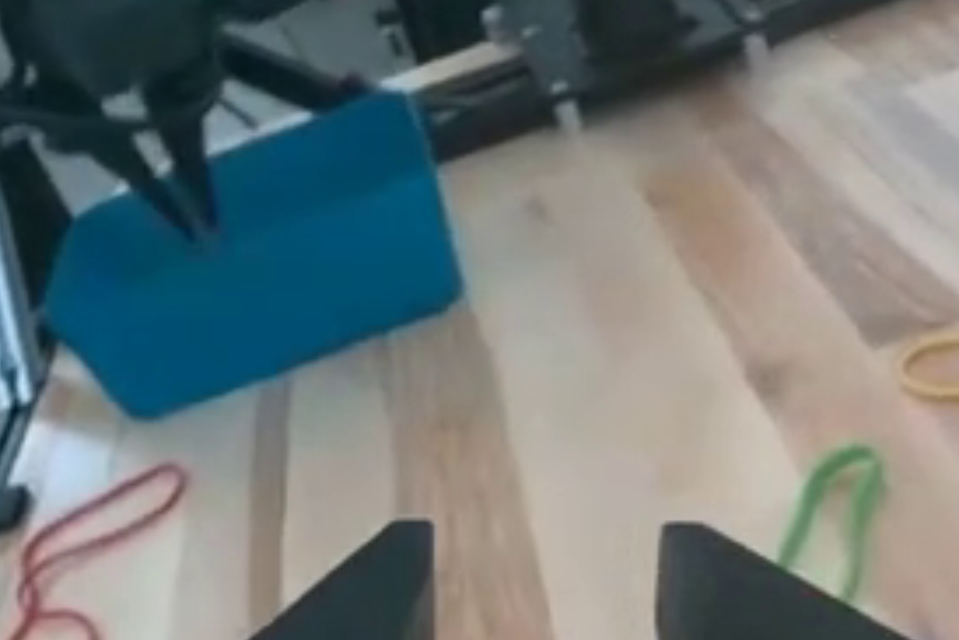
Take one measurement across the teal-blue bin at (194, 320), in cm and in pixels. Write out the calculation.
Real size ≈ 17.7 cm
Edges: (57, 337), (439, 189)
Size in the image = sqrt((439 - 57)^2 + (337 - 189)^2) = 410 px
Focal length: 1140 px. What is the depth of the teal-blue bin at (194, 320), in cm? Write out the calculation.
Distance = focal length * real size / size in the image = 1140 * 17.7 / 410 = 49.2 cm
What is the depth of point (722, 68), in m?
0.626
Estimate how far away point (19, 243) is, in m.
0.633
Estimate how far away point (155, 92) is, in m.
0.475
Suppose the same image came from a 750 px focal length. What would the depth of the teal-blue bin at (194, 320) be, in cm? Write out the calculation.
Distance = focal length * real size / size in the image = 750 * 17.7 / 410 = 32.4 cm
